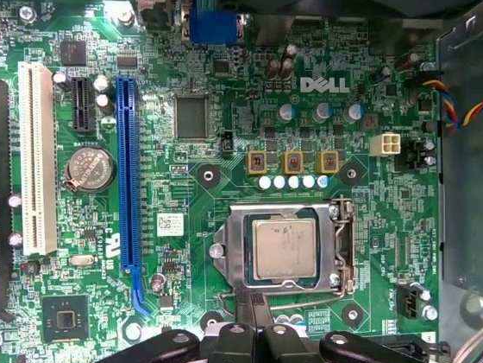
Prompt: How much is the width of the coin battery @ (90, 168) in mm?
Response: 23

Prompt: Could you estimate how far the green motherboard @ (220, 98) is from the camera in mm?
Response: 173

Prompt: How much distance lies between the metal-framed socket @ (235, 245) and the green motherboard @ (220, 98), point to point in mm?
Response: 74

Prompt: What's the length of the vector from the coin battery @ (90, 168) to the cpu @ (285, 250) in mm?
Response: 103

